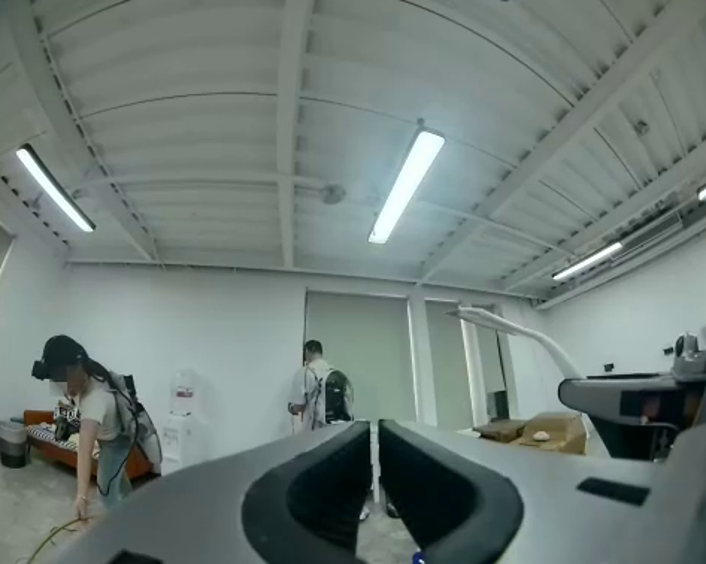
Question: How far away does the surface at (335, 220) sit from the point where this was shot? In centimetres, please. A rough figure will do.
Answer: 235 centimetres from the camera.

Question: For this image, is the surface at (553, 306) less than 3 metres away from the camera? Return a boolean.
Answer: false

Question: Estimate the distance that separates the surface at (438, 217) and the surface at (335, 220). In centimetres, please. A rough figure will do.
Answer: My estimate is 109 centimetres.

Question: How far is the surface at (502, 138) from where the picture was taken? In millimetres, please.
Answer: It's 1383 millimetres away.

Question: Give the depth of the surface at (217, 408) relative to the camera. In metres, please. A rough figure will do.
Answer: It's roughly 2.12 metres from the lens.

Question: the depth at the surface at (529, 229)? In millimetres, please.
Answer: Approximately 2315 millimetres.

